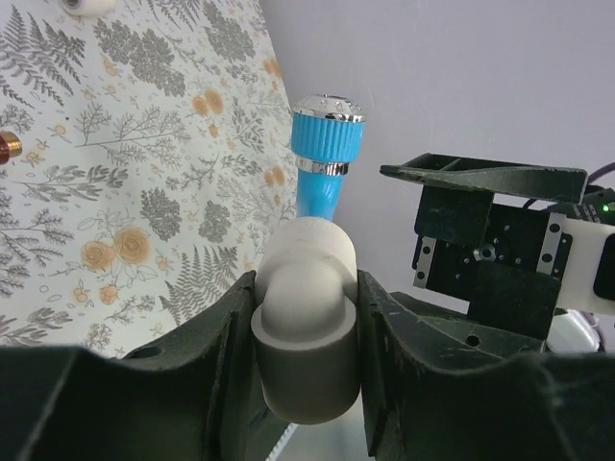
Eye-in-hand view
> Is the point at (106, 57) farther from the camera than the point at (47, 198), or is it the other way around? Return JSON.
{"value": "point at (106, 57)"}
